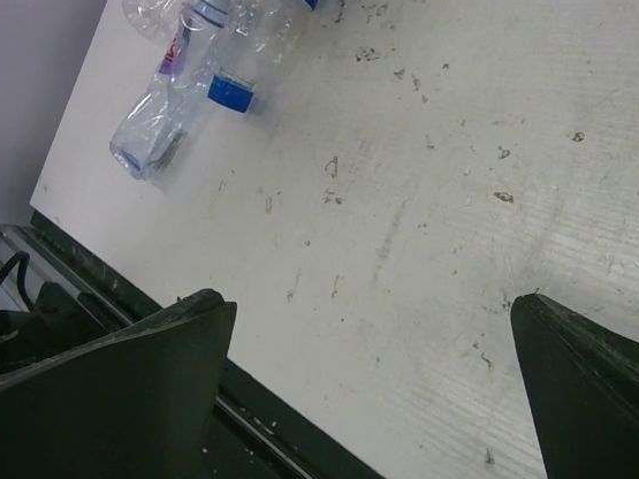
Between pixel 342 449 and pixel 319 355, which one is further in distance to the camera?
pixel 319 355

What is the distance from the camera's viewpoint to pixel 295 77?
0.375m

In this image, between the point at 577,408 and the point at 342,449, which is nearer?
the point at 577,408

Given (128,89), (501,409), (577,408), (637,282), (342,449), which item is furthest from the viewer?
(128,89)

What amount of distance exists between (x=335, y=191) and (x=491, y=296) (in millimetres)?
126

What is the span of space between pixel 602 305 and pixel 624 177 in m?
0.058

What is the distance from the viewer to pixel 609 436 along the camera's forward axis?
84 millimetres

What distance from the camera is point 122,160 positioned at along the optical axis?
443 mm

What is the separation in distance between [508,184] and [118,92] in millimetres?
470

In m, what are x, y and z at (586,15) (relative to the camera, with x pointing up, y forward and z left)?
(0.112, 0.234, -0.133)

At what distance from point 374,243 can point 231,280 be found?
12.6 centimetres

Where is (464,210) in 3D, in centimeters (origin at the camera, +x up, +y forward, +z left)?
(1.5, 25.6, -7.7)

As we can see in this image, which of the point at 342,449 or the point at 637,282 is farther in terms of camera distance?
the point at 342,449

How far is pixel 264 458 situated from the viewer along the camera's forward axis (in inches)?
12.32

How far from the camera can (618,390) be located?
0.080 meters

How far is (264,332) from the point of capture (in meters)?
0.336

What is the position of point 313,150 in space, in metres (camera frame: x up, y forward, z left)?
(0.061, 0.343, 0.003)

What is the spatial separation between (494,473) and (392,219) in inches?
5.57

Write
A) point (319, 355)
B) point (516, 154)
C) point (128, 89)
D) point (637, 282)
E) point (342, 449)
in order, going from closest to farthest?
point (637, 282)
point (516, 154)
point (342, 449)
point (319, 355)
point (128, 89)

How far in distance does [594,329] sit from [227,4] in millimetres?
391

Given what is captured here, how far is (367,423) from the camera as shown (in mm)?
267

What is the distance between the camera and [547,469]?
4.58 inches

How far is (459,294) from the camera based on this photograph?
0.247 metres
